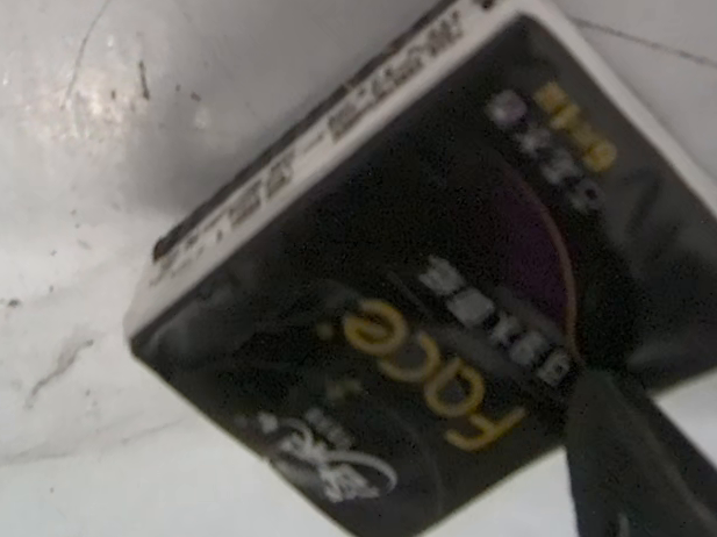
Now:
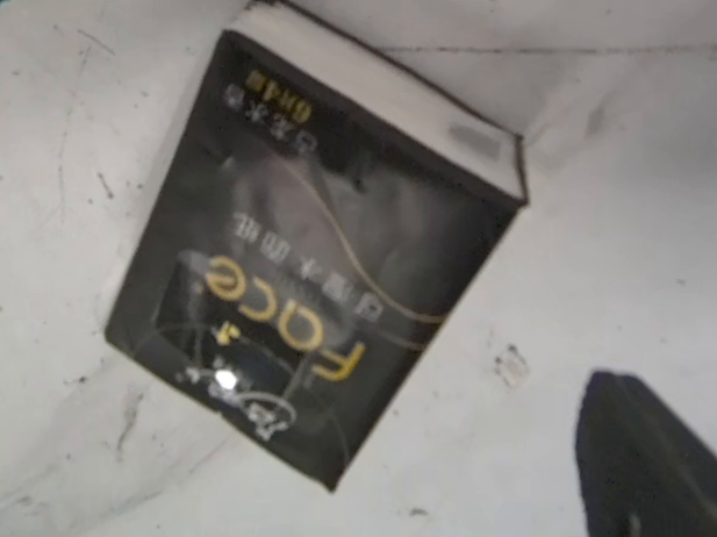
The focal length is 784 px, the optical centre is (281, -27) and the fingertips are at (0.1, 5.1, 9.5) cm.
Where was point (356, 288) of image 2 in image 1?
[550, 350]
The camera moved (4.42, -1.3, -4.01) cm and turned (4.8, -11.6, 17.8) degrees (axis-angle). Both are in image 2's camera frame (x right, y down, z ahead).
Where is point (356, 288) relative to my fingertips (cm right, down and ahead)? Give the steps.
In image 1: (550, 350)
Lens distortion: small
Without the rotation = (550, 350) rotated by (-4.8, 11.6, -17.8) degrees = (895, 338)
Disparity in x = 895 - 356 = 539 px
Pixels from centre = 895 - 281 = 614 px
Depth = (focal length × move right - pixels from centre × move ahead) / disparity = (784 × 4.42 - 614 × (-4.01)) / 539 = (3465.28 - (-2462.14)) / 539 = 5927.42 / 539 = 11.0 cm
Right of the camera ≈ 1.1 cm
Down from the camera ≈ 4.1 cm
Offset = (right, down, depth) - fingertips = (1.1, 4.1, 11.0) - (0.1, 5.1, 9.5) = (1.0, -1.0, 1.5) cm
If I closed now, would that point be between the fingertips? no
